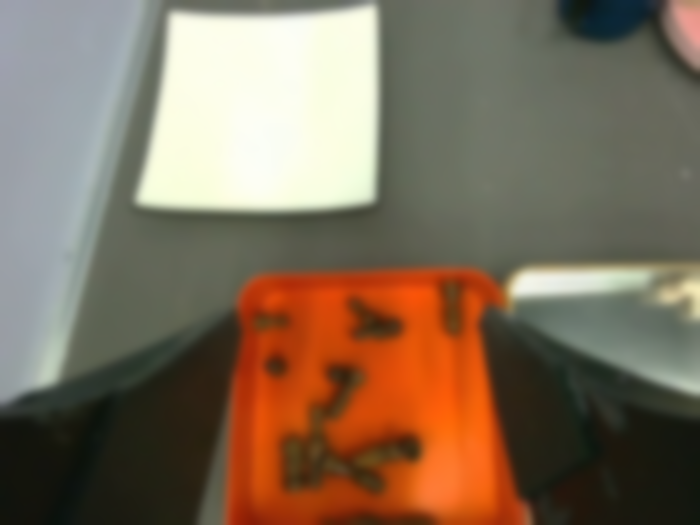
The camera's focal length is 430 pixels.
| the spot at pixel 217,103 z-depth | 40.2 centimeters. |
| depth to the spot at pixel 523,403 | 10.8 centimeters. |
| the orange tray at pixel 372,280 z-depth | 32.3 centimeters. |
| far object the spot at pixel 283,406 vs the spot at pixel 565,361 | The spot at pixel 283,406. |
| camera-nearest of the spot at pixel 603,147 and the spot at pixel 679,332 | The spot at pixel 679,332. |
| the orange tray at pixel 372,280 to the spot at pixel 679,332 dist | 24.0 centimeters. |
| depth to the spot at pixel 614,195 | 36.2 centimeters. |
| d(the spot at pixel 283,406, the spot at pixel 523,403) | 25.5 centimeters. |
